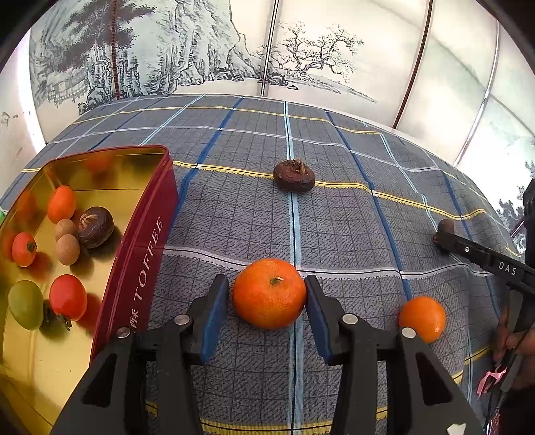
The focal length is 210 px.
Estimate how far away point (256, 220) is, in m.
0.171
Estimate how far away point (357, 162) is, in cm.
27.2
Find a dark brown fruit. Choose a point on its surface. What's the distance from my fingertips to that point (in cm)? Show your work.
Where the fingertips would meet: at (266, 281), depth ≈ 13.1 cm
Dark brown fruit: at (292, 175), depth ≈ 18.6 cm
Ahead = object depth - fingertip depth = 18.6 - 13.1 = 5.5 cm
Right of the fingertips ≈ 2.5 cm
Down from the fingertips ≈ -8.3 cm
Straight-line distance = sqrt(ahead^2 + right^2 + down^2) = sqrt(5.5^2 + 2.5^2 + (-8.3)^2) = 10.3 cm
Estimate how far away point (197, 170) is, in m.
0.205
